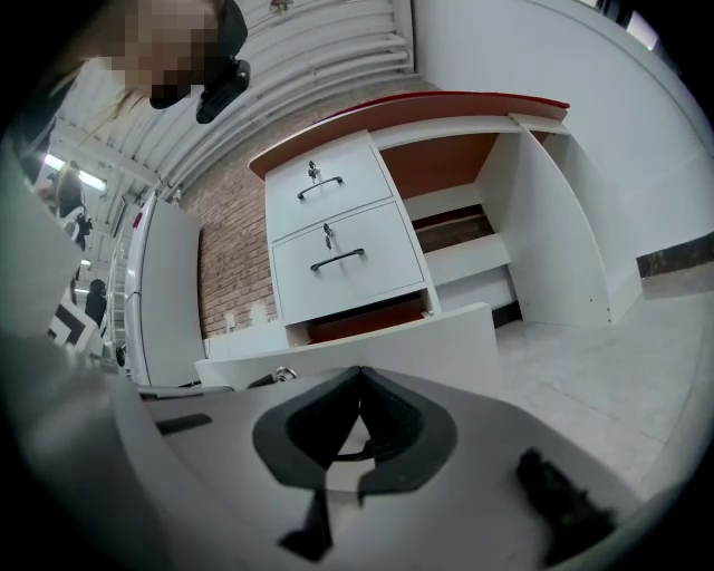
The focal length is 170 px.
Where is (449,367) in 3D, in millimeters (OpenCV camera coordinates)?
(60, 58, 101)

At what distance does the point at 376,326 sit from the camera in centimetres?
35.8

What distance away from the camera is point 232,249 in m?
1.144

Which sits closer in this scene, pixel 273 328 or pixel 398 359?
pixel 398 359

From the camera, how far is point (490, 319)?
0.327 feet

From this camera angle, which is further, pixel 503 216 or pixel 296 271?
pixel 503 216

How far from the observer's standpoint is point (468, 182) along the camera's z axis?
26.57 inches

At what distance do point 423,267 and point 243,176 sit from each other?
1872 millimetres

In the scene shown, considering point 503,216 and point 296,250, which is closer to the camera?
point 296,250

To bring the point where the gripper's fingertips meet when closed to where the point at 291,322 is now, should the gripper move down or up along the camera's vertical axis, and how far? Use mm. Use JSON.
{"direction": "down", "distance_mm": 30}

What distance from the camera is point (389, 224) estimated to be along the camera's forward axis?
319 millimetres

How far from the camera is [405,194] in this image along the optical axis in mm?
710

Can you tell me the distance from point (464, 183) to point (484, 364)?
0.911 m

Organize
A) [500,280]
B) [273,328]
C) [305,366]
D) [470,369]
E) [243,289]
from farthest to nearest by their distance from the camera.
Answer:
1. [243,289]
2. [273,328]
3. [500,280]
4. [305,366]
5. [470,369]

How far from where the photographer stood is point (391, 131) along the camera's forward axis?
0.367 meters

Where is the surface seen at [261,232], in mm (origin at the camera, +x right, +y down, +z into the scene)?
(-728, -376, 1099)

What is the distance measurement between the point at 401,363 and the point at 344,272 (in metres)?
0.240

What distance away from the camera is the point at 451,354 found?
0.101 meters

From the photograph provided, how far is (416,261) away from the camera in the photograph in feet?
0.983

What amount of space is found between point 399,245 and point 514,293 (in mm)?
805

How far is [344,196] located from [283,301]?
10.48 inches

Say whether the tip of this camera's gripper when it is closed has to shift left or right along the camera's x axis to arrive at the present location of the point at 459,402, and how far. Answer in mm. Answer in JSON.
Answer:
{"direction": "right", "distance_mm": 48}

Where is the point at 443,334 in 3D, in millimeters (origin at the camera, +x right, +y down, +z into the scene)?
(54, 33, 102)

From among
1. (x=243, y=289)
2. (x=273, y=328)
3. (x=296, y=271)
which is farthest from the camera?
(x=243, y=289)

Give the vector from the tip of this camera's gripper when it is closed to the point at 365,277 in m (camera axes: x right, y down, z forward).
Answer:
(0.015, -0.066, 0.209)

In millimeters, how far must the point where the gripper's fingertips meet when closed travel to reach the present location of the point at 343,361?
8
